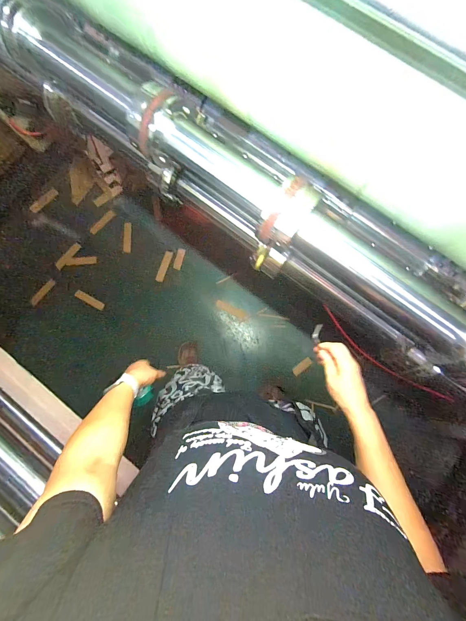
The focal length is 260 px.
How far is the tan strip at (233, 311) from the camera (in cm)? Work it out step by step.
Edge pixels: (215, 301), (247, 318)
True size ≈ 20.2 cm
Size in the image = √((247 - 215)² + (318 - 301)²) = 36 px
Depth = focal length × true size / size in the image = 260 × 20.2 / 36 = 145.9 cm
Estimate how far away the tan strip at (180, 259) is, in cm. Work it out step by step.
Edge pixels: (181, 248), (176, 270)
True size ≈ 12.8 cm
Size in the image = √((181 - 176)² + (270 - 248)²) = 23 px
Depth = focal length × true size / size in the image = 260 × 12.8 / 23 = 144.7 cm
